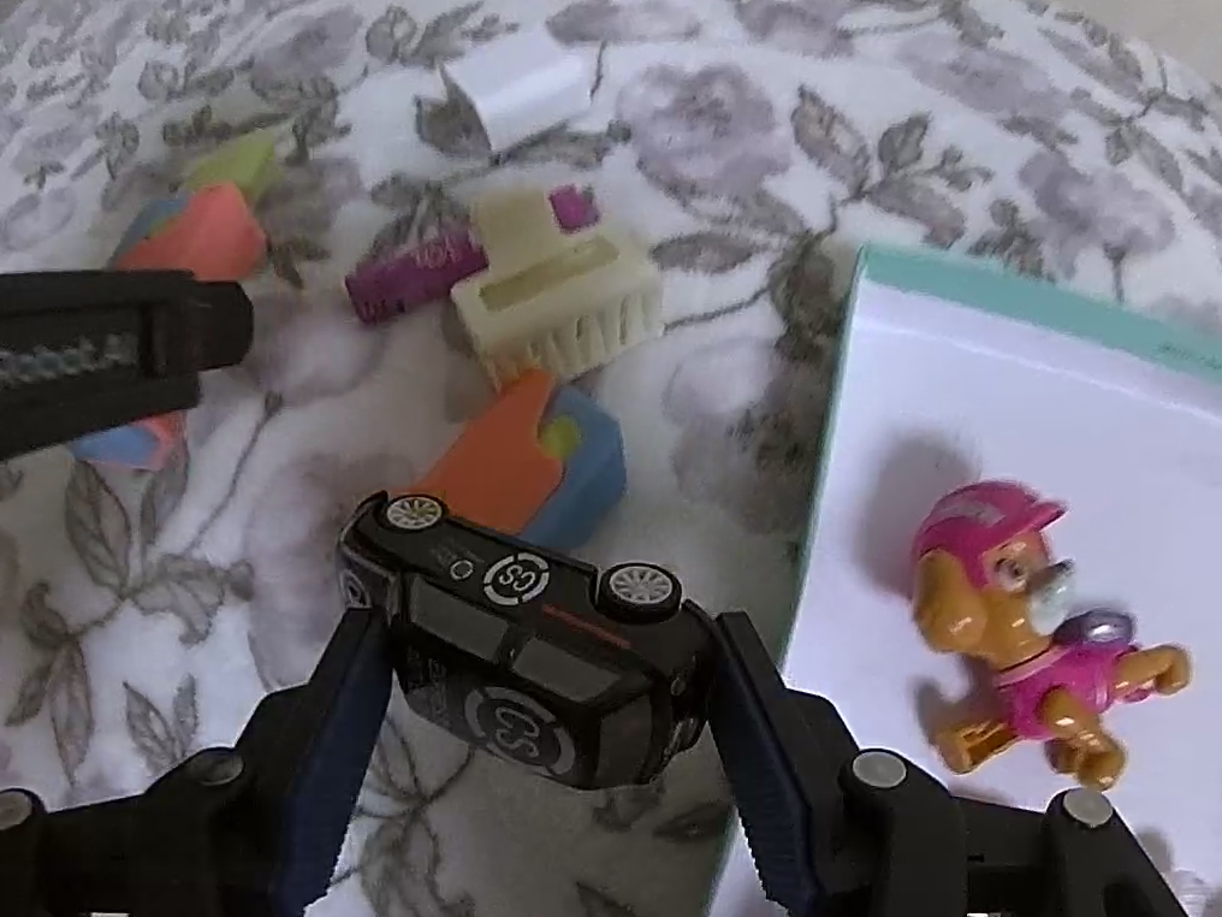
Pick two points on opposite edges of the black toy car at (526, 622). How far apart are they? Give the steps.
True size ≈ 3.4 cm
Edge pixels: (486, 753), (550, 548)
Size in the image = √((550 − 486)² + (753 − 548)²) = 215 px
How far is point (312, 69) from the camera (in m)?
0.31
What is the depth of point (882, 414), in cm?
18.5
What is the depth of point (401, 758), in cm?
16.8
